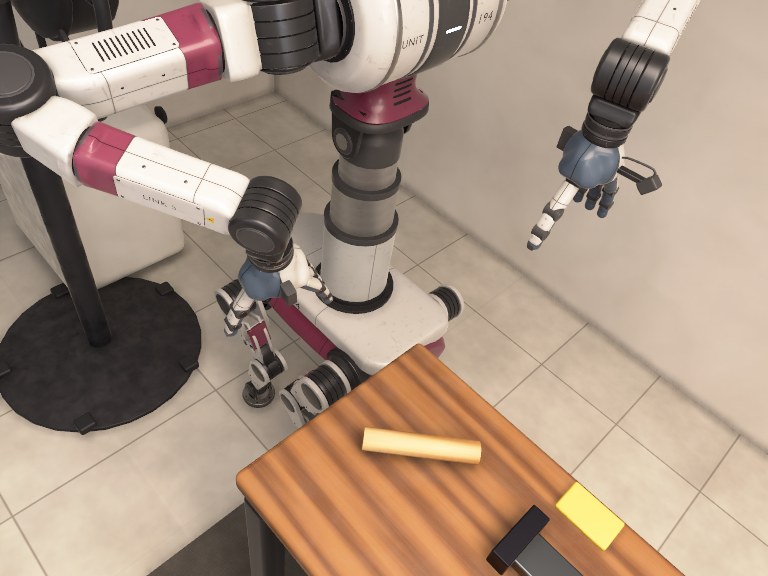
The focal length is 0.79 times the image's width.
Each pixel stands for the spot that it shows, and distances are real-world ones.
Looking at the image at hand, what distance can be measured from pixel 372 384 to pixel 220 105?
2257mm

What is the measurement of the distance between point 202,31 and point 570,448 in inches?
63.41

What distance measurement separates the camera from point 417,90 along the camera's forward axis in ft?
3.659

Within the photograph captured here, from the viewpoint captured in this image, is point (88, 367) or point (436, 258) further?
point (436, 258)

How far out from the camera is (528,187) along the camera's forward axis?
219.0 centimetres

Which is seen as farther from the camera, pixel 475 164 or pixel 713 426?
pixel 475 164

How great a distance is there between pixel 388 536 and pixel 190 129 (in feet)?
7.747

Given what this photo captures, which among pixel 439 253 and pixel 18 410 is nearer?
pixel 18 410

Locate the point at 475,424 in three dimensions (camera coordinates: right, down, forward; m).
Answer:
(0.150, 0.224, 1.008)

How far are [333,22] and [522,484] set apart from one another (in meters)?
0.737

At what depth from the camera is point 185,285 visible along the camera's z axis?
7.066 feet

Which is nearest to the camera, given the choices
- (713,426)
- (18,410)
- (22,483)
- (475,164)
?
(22,483)

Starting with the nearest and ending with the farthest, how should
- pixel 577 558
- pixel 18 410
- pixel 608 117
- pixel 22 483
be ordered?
pixel 608 117 < pixel 577 558 < pixel 22 483 < pixel 18 410

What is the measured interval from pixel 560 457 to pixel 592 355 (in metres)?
0.449

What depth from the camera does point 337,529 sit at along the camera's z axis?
34.03 inches

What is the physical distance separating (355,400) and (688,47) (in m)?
1.305

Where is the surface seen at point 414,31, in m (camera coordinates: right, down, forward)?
(0.044, -0.367, 0.881)

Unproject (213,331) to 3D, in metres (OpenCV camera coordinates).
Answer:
(-0.564, 0.144, 2.034)

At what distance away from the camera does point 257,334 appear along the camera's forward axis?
1.560 m

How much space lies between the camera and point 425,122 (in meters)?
2.416

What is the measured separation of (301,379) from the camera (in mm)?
1373

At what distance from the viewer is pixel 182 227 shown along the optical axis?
2348 millimetres

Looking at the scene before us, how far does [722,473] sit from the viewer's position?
1.907 m
